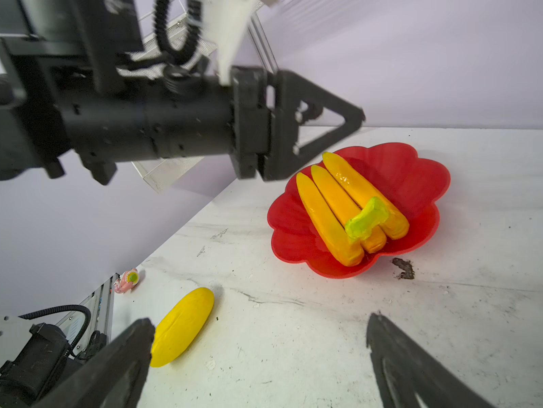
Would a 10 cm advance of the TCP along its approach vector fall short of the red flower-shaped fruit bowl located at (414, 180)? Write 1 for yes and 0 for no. 1
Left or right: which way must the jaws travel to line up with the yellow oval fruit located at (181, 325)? left
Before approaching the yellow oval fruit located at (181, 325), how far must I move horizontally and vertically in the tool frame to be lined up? left: 0.109 m, down: 0.221 m
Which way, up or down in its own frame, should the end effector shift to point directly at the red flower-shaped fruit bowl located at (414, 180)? down
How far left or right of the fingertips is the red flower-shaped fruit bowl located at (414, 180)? right: 0.223 m
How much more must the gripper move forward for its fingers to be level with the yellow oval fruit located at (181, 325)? 0.161 m
